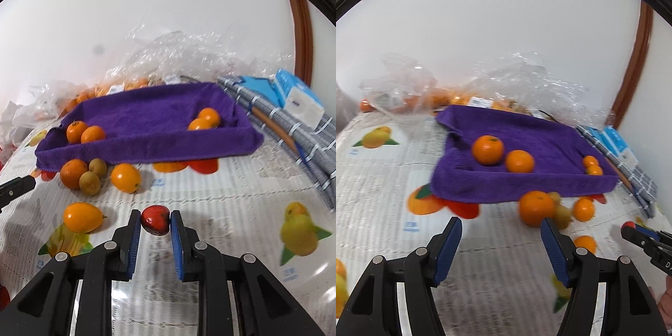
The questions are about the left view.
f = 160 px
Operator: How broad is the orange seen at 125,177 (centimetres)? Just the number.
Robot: 3.5
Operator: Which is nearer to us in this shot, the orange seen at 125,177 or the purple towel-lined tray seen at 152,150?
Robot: orange
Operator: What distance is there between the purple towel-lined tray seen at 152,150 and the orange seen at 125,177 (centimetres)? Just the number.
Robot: 5.0
